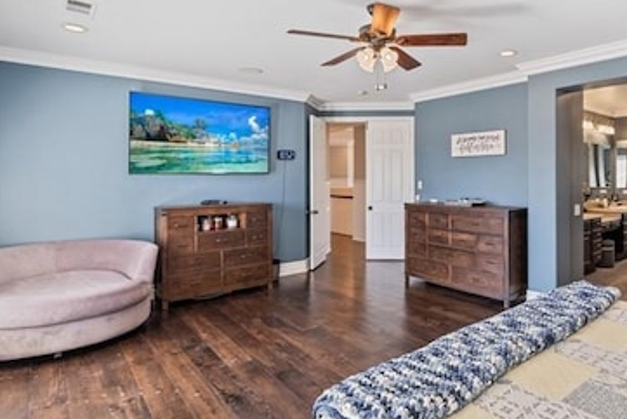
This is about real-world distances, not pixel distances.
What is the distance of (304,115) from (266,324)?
2.96 m

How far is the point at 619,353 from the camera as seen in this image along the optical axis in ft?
5.23

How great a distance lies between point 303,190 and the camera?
19.6 feet

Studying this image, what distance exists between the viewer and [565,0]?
2.34m

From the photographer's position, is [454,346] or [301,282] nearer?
[454,346]

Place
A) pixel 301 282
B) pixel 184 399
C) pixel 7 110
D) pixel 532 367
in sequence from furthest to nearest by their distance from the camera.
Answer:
pixel 301 282 → pixel 7 110 → pixel 184 399 → pixel 532 367

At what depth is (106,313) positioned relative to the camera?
3735 mm

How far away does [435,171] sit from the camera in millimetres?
5530

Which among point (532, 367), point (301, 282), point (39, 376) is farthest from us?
point (301, 282)

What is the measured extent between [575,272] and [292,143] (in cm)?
385

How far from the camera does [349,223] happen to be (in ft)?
30.5

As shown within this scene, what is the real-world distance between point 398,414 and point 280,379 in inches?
73.6

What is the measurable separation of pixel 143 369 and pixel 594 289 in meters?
3.02

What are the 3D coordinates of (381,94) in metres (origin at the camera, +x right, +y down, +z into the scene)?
(1.00, -1.65, 5.77)

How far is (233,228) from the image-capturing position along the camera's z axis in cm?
496

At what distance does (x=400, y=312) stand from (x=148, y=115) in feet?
11.1

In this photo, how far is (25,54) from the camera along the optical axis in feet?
14.2

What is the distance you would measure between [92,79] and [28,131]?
732 millimetres

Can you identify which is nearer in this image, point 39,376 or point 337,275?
point 39,376

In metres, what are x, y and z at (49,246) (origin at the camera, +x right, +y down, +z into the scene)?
(-2.24, 0.28, 4.35)

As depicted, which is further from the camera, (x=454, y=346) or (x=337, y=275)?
(x=337, y=275)

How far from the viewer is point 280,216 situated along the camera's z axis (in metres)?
5.82

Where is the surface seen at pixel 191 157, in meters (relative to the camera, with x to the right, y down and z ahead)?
(-1.31, -0.64, 5.18)
